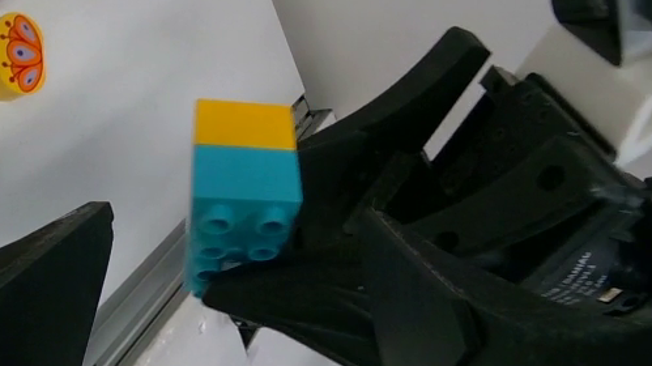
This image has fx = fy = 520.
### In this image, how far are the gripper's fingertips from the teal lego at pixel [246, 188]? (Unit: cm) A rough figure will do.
The gap is 1 cm.

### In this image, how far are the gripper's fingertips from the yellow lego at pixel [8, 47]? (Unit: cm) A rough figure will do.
The gap is 31 cm.

